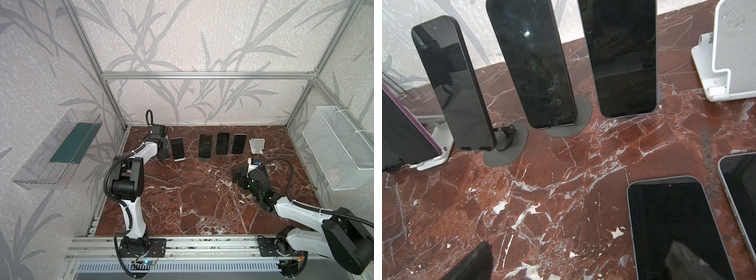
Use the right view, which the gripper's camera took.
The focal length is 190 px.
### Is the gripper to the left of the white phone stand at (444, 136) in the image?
no

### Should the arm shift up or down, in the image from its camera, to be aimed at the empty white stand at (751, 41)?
up

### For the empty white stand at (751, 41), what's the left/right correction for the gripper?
right 182 mm

